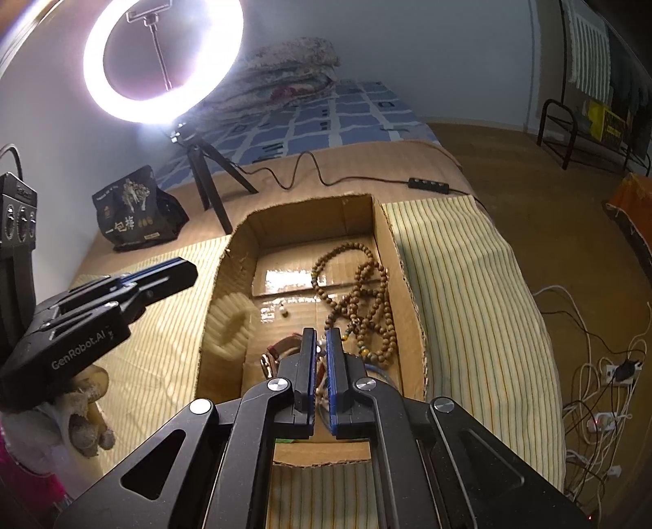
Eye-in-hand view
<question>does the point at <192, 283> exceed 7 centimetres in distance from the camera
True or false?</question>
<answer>True</answer>
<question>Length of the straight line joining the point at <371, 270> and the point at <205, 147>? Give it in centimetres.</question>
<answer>~32.1 centimetres</answer>
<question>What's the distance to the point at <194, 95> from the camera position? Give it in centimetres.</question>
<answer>~25.7 centimetres</answer>
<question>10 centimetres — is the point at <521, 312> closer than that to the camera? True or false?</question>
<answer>False</answer>
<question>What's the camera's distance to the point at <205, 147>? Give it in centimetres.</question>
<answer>~34.2 centimetres</answer>
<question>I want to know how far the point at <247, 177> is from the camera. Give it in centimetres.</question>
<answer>~51.0 centimetres</answer>
